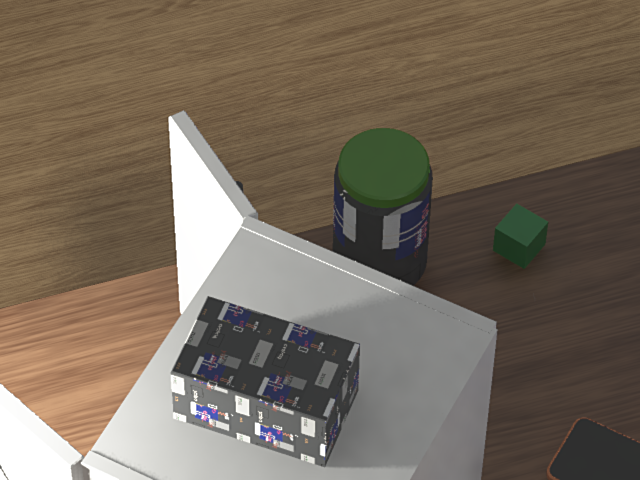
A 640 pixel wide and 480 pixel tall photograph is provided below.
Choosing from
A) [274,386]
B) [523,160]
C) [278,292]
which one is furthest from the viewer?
[523,160]

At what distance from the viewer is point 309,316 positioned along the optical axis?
2053mm

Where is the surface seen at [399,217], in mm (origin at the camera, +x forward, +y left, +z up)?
(2306, -68, 19)

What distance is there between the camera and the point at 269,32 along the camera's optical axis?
12.493 ft

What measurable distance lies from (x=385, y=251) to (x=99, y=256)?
128.4 cm

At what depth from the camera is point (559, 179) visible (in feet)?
8.15

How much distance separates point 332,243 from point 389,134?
15.4 centimetres

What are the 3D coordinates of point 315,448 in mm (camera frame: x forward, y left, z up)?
(1958, 3, -151)

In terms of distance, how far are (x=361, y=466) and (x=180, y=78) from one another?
1.84 m

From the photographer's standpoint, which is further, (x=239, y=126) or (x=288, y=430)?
(x=239, y=126)

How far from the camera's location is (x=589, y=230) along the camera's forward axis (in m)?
2.45

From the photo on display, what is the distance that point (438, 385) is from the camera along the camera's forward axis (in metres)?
2.02

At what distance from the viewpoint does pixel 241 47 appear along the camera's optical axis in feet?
12.44

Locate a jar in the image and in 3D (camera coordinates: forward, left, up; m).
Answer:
[383, 203], at (2.292, -0.054, 0.031)

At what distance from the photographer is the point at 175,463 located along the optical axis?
197.6 cm

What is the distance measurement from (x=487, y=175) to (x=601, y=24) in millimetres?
318

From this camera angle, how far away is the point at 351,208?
230.9 cm

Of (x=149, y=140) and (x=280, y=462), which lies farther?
(x=149, y=140)
